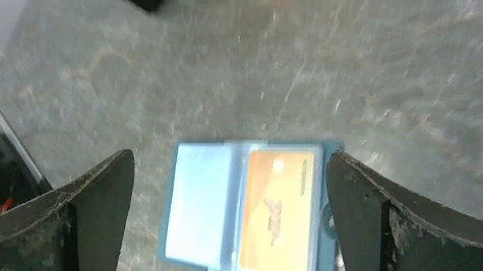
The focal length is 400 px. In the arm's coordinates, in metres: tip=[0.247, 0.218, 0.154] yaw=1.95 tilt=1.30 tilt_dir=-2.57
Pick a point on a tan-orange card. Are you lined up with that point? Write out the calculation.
Tan-orange card: at (275, 238)
Where the gripper would land if lowered straight down: (355, 200)
Gap right in the image ≈ -0.057 m
Gap up in the image ≈ -0.021 m
Image right, in the arm's axes = (cos(yaw), sin(yaw)) = (cos(1.95), sin(1.95)) = (-0.370, 0.929)
Image up, in the arm's axes = (-sin(yaw), cos(yaw)) = (-0.929, -0.370)
Move = gap right * image right + gap up * image up = -0.057 * (-0.370, 0.929) + (-0.021) * (-0.929, -0.370) = (0.041, -0.045) m
New position = tip + move = (0.247, 0.218) + (0.041, -0.045) = (0.288, 0.173) m
Length of the move = sqrt(0.041^2 + (-0.045)^2) = 0.061 m
Lined up (within 0.02 m)? 0.061 >= 0.02, so no
